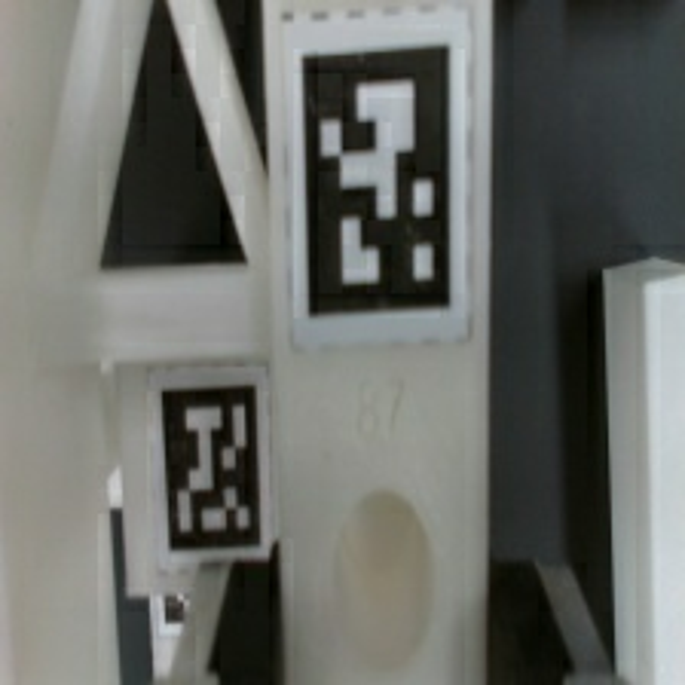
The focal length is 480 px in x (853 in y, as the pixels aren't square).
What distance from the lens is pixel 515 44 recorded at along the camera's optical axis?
0.187 m

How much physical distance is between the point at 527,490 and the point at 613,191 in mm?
75

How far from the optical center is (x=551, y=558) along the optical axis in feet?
0.673

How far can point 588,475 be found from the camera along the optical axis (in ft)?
0.660

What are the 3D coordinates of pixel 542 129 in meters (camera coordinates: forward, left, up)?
(0.190, -0.077, 0.046)

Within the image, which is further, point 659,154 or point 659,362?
point 659,154

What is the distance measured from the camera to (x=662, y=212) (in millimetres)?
192

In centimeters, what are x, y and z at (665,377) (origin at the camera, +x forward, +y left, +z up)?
(16.6, -10.9, -0.8)

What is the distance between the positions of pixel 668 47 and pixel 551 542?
0.119 meters

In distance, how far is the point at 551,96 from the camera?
18.9cm

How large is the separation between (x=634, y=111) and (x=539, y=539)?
10.3 centimetres

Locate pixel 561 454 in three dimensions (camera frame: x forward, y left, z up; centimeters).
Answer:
(20.1, -8.9, -2.7)

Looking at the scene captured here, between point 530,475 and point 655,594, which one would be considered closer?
point 655,594

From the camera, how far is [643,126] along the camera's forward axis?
0.620ft

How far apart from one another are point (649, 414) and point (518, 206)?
63 millimetres

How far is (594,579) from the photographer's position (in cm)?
20.5

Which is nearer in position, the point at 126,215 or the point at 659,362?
the point at 659,362

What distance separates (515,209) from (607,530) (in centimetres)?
8.6

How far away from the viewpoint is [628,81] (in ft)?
0.616

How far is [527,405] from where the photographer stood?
0.654 ft

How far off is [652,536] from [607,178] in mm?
78
